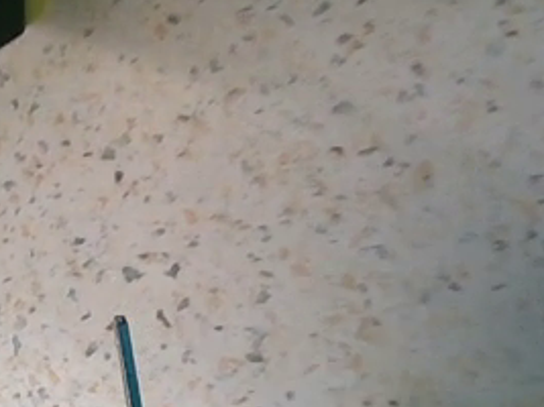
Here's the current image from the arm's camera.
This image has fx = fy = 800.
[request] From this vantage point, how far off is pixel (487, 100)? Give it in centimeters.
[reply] Around 14.8 centimeters.
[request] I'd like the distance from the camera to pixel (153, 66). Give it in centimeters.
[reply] Around 17.0 centimeters.
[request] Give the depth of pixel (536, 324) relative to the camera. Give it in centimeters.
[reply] Around 14.1 centimeters.
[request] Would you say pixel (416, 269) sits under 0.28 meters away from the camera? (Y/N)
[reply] Y.
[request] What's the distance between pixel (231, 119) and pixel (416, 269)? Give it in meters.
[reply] Around 0.047 meters.
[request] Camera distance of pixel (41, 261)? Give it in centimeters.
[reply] Around 17.3 centimeters.
